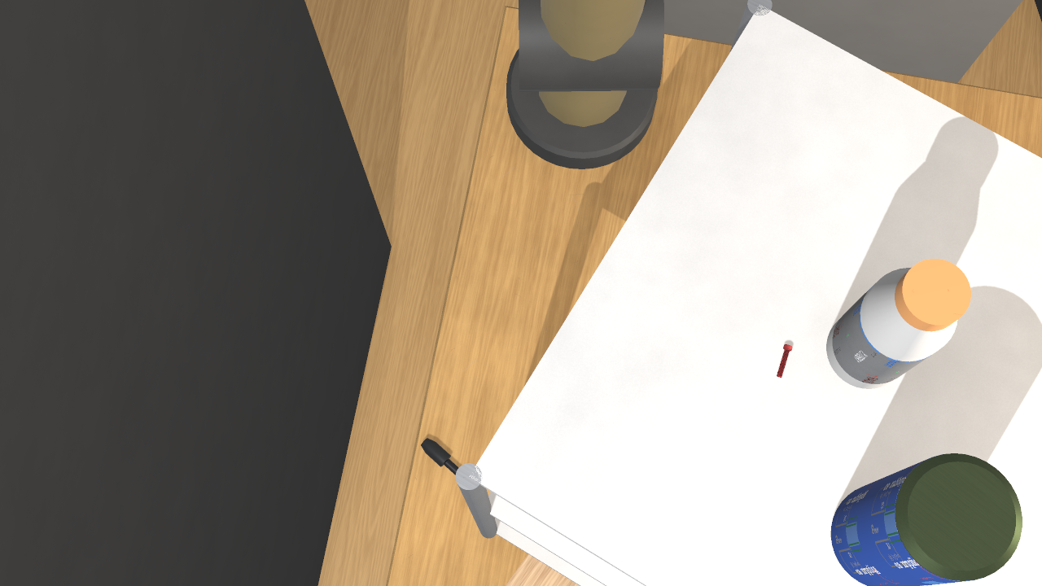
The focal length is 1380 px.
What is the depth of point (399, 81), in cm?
218.8
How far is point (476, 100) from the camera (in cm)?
218.0
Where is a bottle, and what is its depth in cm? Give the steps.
Location: (898, 323)
Edges: (868, 290), (929, 355)
Apparent span = √((929 - 868)² + (355 - 290)²) = 89 px
Actual span ≈ 4.0 cm
Distance = focal length × actual span / apparent span = 1380 × 4.0 / 89 = 62.0 cm
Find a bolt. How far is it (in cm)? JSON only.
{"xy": [784, 360], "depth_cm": 72.0}
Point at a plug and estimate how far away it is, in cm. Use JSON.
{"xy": [439, 455], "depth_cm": 109.2}
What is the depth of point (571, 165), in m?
1.150
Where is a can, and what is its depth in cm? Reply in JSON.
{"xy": [929, 524], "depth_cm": 57.1}
